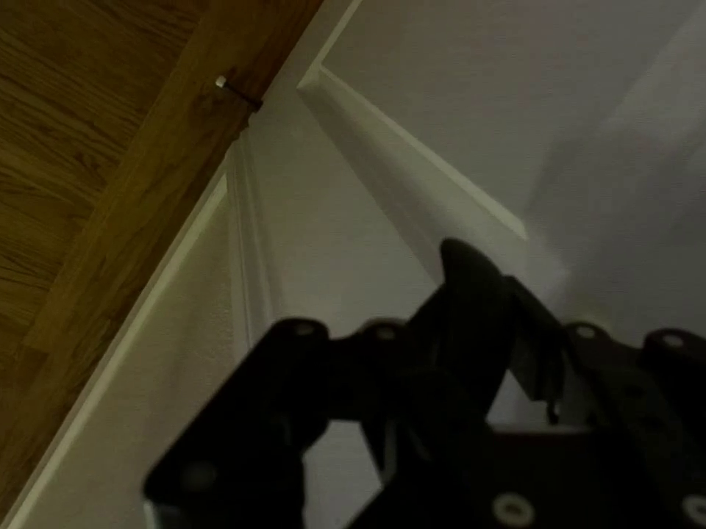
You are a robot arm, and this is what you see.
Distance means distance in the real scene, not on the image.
Q1. what is distance between pixel (155, 174) and pixel (242, 188)
A1. Just about 0.312 m.

Q2. Camera-to-pixel (155, 174) range?
A2. About 0.970 m from the camera.

Q3. Depth check: is pixel (557, 89) in front of pixel (242, 188) from the camera's point of view?
A3. Yes

Q4. how far is pixel (682, 300) from pixel (619, 272) in real life
A4. My estimate is 0.026 m.

Q5. Guess how far pixel (682, 300) is from the lens.
A5. It's roughly 0.159 m from the lens.

Q6. Tell me which of pixel (685, 242) and pixel (505, 186) is more distant from the lens.
A6. I'd go with pixel (505, 186).

